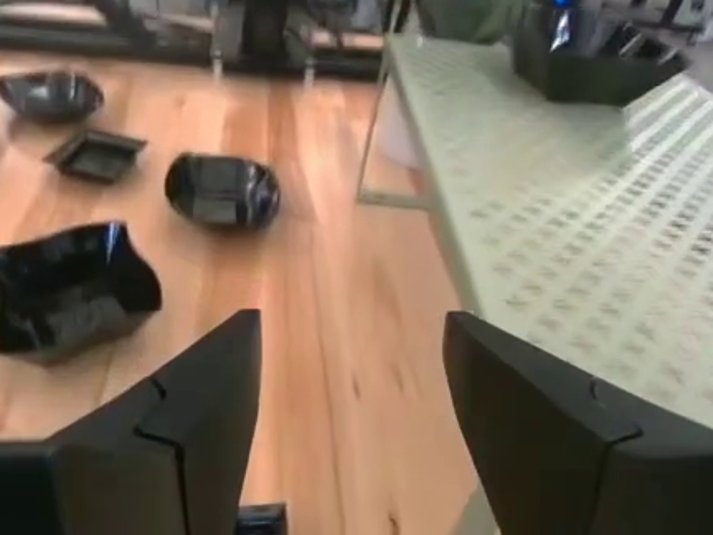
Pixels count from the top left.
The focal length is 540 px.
Q1. In the approach direction, what's the distance between the fingertips and the small square plate at [94, 157] (meters)? Return JSON.
A1. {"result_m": 0.351}

Q2. Which way is the glossy black wavy-rimmed plate at [223, 189], left or right of the gripper jaws? Return JSON.
A2. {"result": "left"}

Q3. Relative to the gripper, is the glossy black mini shaped plate at [68, 289] on the left? Return JSON.
A3. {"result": true}

Q4. How far do the fingertips need to slide left or right to match up with the small square plate at [94, 157] (meters)? Return JSON. Use signs: + is right.
A4. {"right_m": -0.186}

Q5. How far should I advance the hand so its fingertips are level with the glossy black wavy-rimmed plate at [223, 189] (meters)? Return JSON.
A5. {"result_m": 0.299}

Q6. How far should I advance the hand so its fingertips are level with the glossy black mini shaped plate at [68, 289] (meters)? Return JSON.
A6. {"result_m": 0.195}

